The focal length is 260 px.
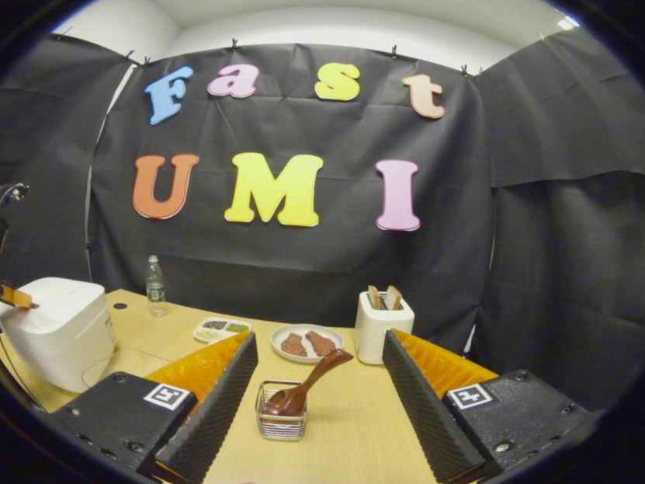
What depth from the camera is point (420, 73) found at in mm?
922

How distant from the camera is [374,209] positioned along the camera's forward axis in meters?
0.886

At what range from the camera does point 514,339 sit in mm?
632

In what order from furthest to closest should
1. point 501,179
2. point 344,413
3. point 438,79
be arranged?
1. point 438,79
2. point 501,179
3. point 344,413

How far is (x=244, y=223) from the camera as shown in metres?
0.900

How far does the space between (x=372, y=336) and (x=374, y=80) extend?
1195 millimetres

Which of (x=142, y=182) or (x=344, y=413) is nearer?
(x=344, y=413)

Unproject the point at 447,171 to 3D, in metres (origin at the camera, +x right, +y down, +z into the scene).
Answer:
(0.513, -0.325, 0.889)

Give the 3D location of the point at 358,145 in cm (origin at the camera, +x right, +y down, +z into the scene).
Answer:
(14.3, -43.1, 91.1)

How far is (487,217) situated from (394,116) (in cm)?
62.3

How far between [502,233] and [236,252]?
3.409 feet

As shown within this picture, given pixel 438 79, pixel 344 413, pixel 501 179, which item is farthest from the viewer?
pixel 438 79

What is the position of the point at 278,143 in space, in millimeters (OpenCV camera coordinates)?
(-175, -445, 910)

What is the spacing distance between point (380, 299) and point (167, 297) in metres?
0.827

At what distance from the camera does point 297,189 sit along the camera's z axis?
90.7 cm

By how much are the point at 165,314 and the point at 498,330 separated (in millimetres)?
1228

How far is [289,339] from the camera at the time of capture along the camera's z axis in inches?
25.85

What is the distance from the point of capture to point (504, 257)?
767 mm

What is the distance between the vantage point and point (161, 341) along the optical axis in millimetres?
530

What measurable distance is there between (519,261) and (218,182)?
118.8 centimetres

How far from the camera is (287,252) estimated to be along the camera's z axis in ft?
2.948

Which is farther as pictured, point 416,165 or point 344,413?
point 416,165
